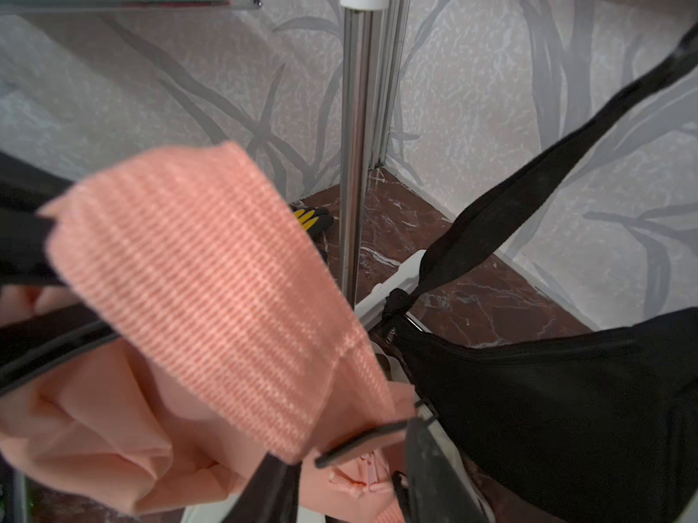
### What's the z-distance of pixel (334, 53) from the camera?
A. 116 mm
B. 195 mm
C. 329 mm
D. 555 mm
D

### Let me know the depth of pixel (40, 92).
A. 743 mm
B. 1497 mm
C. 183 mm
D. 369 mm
D

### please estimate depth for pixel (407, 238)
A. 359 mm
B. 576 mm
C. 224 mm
B

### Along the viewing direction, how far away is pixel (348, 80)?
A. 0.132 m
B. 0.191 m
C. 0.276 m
B

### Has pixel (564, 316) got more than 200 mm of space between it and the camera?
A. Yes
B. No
A

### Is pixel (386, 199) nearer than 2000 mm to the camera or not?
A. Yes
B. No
A

